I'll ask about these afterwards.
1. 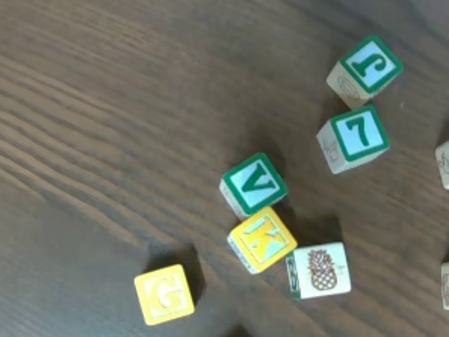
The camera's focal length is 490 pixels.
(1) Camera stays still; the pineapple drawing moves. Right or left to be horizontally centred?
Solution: Left.
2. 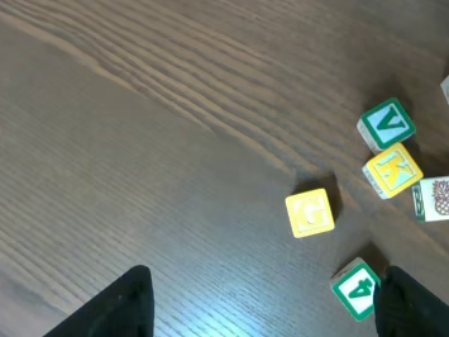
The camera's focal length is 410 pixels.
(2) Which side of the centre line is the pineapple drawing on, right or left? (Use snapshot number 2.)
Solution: Right.
